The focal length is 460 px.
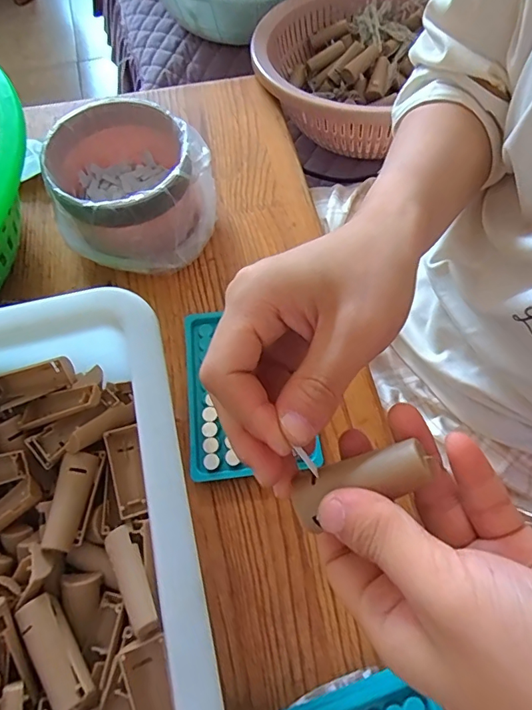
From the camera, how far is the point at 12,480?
27.0 centimetres

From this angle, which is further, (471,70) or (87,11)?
(87,11)

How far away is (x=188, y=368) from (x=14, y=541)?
162 mm

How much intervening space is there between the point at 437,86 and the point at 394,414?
8.95 inches

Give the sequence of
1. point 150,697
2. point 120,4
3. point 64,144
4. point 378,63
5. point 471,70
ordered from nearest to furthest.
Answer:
point 150,697 < point 471,70 < point 64,144 < point 378,63 < point 120,4

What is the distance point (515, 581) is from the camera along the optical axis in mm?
128

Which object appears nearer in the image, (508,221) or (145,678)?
(145,678)

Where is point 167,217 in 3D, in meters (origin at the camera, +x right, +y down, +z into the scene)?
(-0.079, -0.112, 0.363)

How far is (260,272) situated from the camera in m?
0.169

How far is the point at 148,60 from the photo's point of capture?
0.665 m

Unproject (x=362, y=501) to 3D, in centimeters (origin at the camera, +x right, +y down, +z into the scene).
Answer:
(3.2, 4.7, 15.7)

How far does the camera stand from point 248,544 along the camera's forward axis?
32.8 cm

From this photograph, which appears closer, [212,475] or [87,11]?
[212,475]

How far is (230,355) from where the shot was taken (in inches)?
6.42

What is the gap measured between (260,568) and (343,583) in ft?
0.530

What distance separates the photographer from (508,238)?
30.4cm

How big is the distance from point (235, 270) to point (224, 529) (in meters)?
0.212

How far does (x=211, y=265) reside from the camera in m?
0.410

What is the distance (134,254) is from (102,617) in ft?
0.835

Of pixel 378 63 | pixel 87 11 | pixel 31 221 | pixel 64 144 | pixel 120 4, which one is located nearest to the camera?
pixel 64 144

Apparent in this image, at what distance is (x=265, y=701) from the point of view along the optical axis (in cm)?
29.7

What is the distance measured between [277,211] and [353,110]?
12.8 cm

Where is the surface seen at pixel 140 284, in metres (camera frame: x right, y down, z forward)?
(-0.110, -0.063, 0.400)
